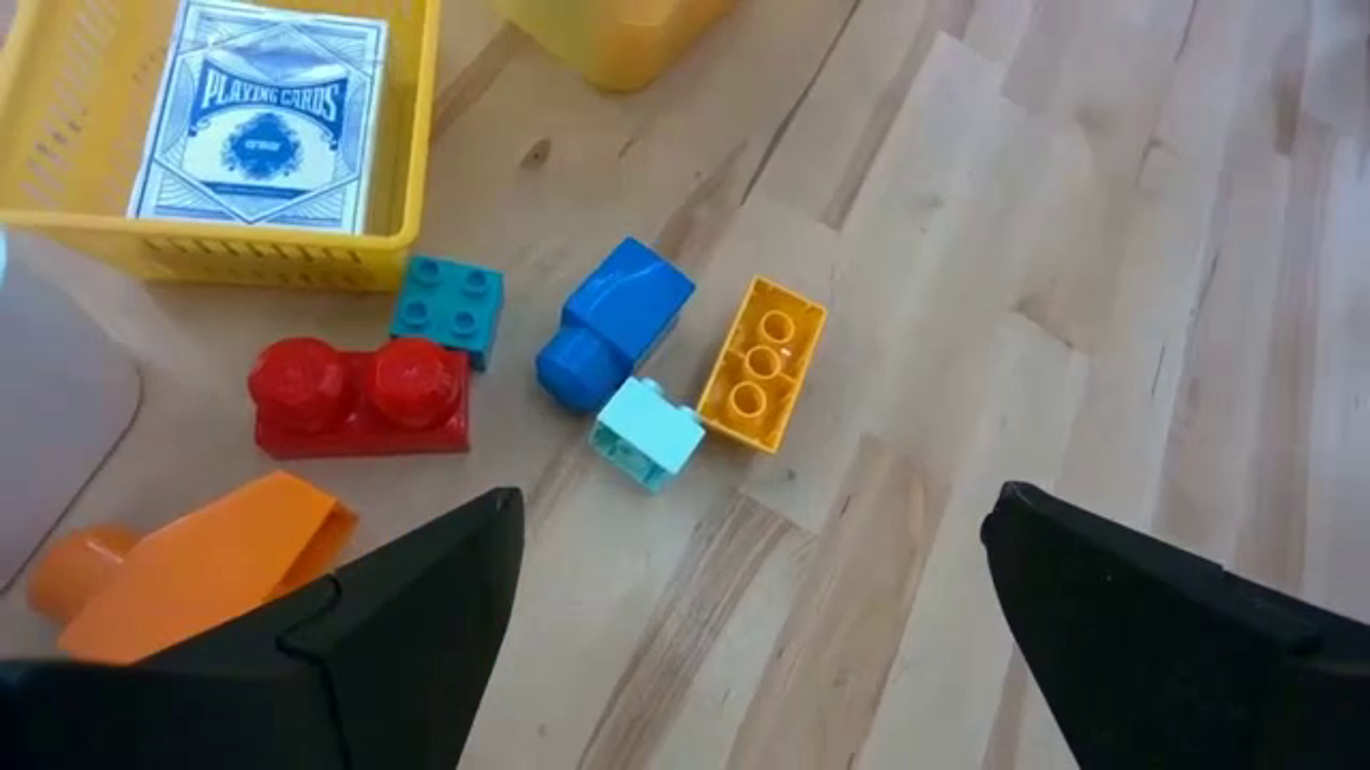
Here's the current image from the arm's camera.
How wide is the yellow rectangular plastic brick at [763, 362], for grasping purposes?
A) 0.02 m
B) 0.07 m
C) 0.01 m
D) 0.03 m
D
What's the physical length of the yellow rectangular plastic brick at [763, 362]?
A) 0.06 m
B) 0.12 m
A
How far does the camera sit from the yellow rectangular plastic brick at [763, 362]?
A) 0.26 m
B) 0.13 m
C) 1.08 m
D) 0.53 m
A
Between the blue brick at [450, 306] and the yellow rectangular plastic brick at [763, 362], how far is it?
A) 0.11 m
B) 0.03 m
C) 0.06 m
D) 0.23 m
A
